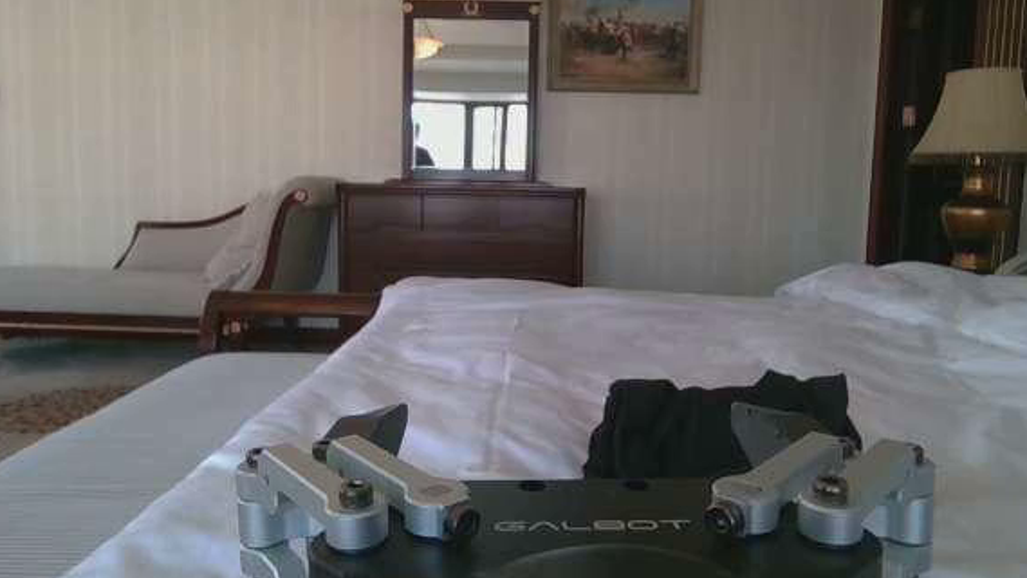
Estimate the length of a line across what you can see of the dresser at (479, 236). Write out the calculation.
Real span ≈ 111.8 cm
Opposite edges: (338, 236), (582, 236)
Apparent span = 582 − 338 = 244 px
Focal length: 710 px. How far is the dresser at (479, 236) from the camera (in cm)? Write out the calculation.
Depth = focal length × real span ÷ apparent span = 710 × 111.8 ÷ 244 = 325.3 cm
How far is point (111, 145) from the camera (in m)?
3.69
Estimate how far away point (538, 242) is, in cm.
326.4
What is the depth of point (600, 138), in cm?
370.2
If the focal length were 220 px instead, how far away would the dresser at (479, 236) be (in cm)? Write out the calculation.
Depth = focal length × real span ÷ apparent span = 220 × 111.8 ÷ 244 = 100.8 cm
